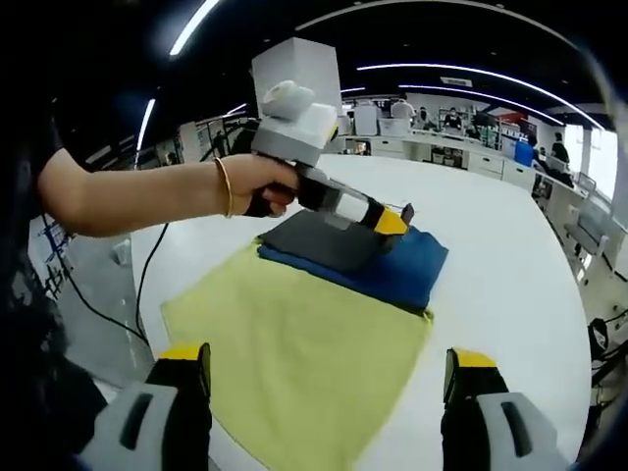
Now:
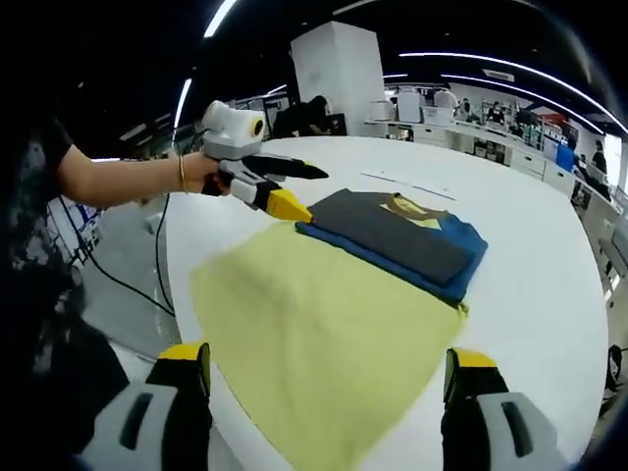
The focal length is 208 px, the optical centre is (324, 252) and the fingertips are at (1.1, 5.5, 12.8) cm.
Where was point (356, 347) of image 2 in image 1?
[328, 365]
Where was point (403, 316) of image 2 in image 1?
[370, 330]
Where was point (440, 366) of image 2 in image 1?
[412, 375]
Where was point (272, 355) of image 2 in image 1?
[249, 377]
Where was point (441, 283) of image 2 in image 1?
[404, 293]
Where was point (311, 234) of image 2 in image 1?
[273, 258]
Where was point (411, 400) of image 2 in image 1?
[388, 412]
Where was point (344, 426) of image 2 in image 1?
[328, 439]
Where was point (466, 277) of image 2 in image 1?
[428, 284]
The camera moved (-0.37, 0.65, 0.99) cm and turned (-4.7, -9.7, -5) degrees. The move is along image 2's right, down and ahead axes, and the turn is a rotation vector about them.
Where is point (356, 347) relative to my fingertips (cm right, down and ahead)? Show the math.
Match in image 1: (328, 365)
Lens distortion: too large to triangulate
Depth ~ 19.1 cm
Right of the camera ~ 3.2 cm
Down from the camera ~ 9.6 cm
Offset = (right, down, depth) - fingertips = (3.2, 9.6, 19.1) - (1.1, 5.5, 12.8) = (2.1, 4.1, 6.3) cm
Would closing now pinch that exact spot? no
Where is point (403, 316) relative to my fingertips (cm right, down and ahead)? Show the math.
Match in image 1: (370, 330)
Lens distortion: small
Without the rotation = (370, 330) rotated by (4.7, 9.7, 5) degrees = (400, 320)
Disparity in y = 320 - 316 = 4 px, too small to triangulate
Depth ~ 21.0 cm
Right of the camera ~ 8.8 cm
Down from the camera ~ 7.1 cm
Offset = (right, down, depth) - fingertips = (8.8, 7.1, 21.0) - (1.1, 5.5, 12.8) = (7.7, 1.6, 8.2) cm
Would closing now pinch that exact spot? no
